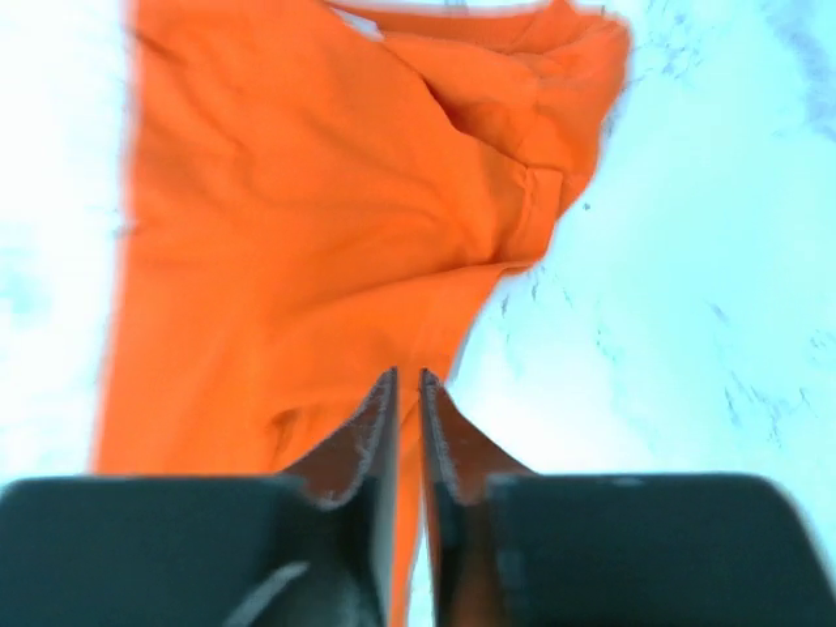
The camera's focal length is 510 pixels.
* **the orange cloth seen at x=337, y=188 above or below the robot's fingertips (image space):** above
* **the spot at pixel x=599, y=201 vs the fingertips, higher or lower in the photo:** higher
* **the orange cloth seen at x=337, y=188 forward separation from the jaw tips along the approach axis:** 141 mm
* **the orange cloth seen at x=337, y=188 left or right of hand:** left
